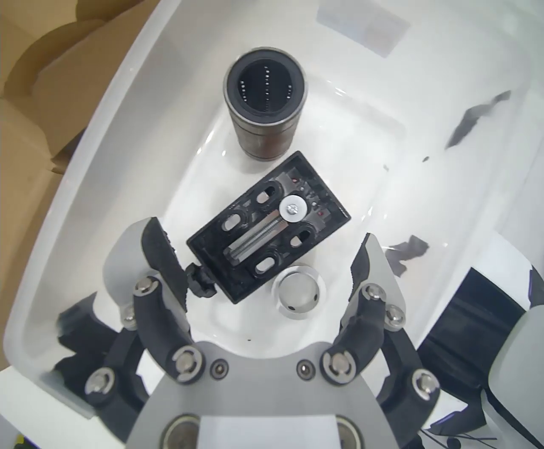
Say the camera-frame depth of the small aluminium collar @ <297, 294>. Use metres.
0.195 metres
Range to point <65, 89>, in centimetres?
10.5 centimetres
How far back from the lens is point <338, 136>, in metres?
0.191 metres
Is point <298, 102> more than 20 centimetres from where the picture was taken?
No
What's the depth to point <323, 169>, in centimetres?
19.2 centimetres
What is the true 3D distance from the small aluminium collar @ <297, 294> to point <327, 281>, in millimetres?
32 millimetres
